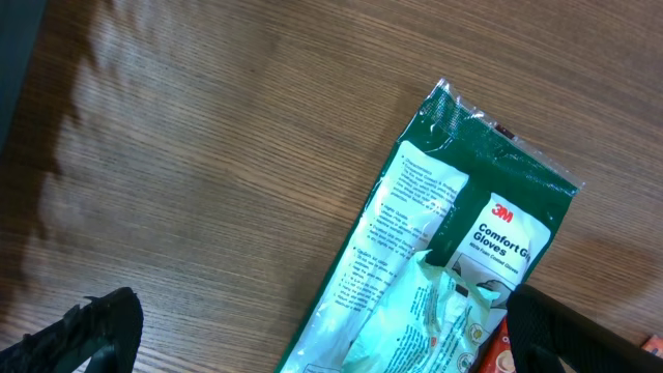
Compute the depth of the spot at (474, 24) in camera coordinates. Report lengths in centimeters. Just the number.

24.0

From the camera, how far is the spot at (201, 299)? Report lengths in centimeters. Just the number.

22.3

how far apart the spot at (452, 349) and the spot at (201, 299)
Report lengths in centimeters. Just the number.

16.3

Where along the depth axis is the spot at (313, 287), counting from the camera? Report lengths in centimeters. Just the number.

23.2

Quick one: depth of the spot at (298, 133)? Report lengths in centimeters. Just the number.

22.7

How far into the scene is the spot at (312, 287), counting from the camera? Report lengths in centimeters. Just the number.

23.2

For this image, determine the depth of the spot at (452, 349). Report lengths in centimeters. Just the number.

20.4

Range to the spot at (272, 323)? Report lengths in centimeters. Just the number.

23.0

